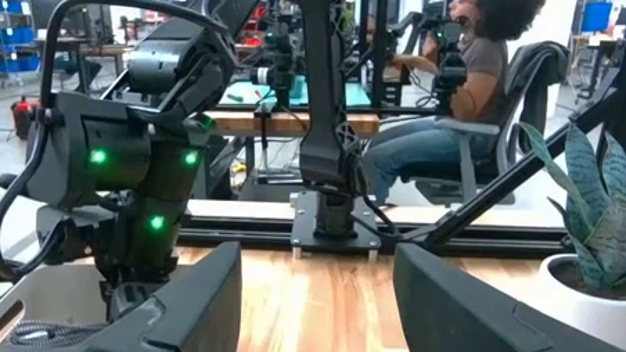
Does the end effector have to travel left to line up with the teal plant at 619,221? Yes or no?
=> no
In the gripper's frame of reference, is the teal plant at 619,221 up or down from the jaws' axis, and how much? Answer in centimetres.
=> 10.5 cm down
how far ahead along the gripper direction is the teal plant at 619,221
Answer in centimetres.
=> ~26.1 cm
